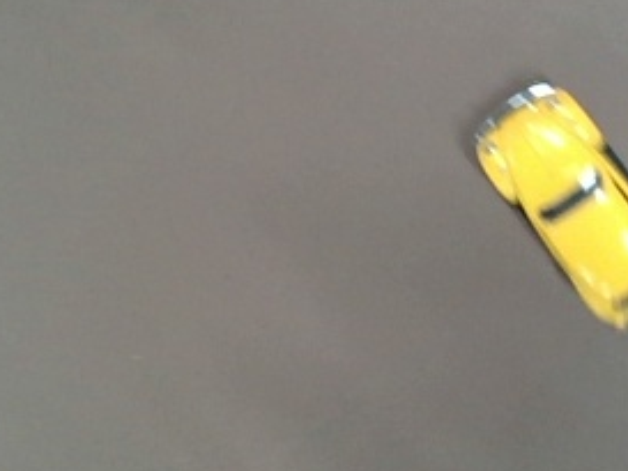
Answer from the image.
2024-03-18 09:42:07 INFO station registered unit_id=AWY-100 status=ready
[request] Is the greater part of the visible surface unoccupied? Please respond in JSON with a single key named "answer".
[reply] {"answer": "yes"}
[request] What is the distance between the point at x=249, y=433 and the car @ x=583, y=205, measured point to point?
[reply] I'd say 194 mm.
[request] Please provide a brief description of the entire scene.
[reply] A yellow toy car with a silver bumper lies near the right edge of the view, partly cut off by the frame. It rests on a plain, grey-brown surface that is otherwise largely empty. The image is somewhat blurry.
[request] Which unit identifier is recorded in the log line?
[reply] AWY-100
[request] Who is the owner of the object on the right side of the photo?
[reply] The photo does not show that.
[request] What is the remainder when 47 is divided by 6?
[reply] The remainder is 5.
